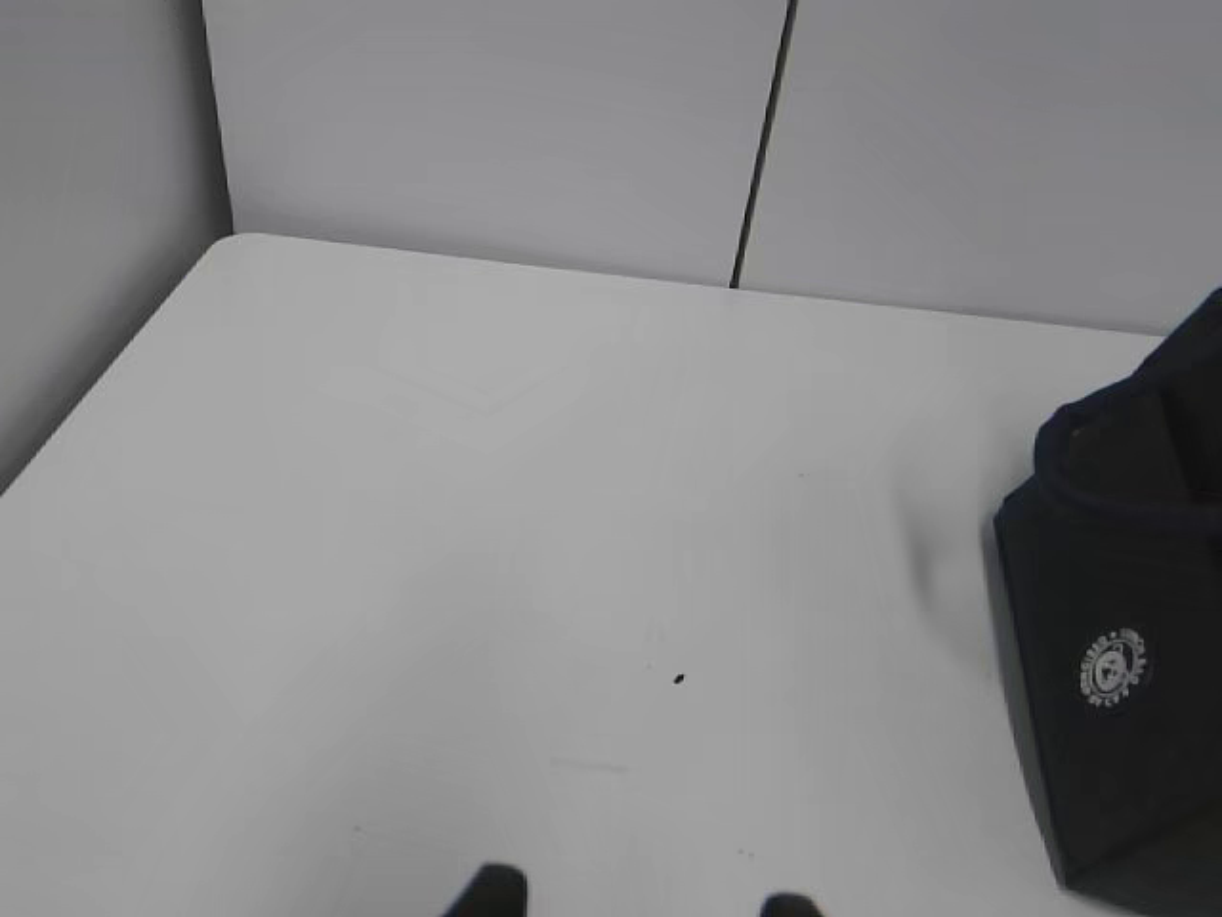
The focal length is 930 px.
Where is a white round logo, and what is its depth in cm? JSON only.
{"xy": [1108, 665], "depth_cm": 33.6}
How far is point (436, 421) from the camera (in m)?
0.458
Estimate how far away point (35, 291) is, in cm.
43.9
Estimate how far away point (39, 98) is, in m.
0.416
